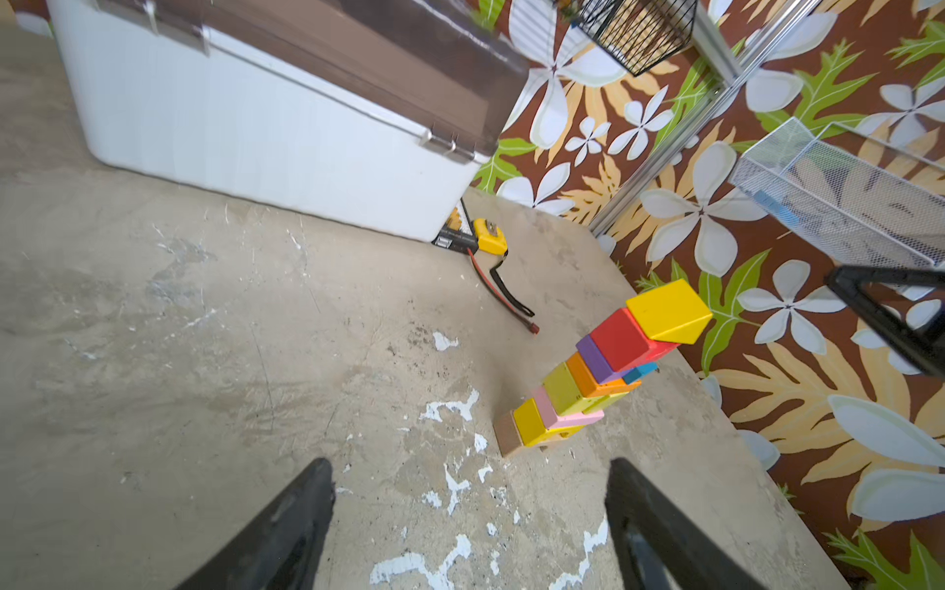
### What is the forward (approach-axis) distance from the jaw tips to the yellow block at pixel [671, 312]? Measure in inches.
4.6 in

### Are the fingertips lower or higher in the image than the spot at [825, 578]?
higher

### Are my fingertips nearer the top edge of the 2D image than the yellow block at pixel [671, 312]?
no

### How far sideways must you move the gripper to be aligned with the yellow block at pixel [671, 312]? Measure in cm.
right: 12.9 cm

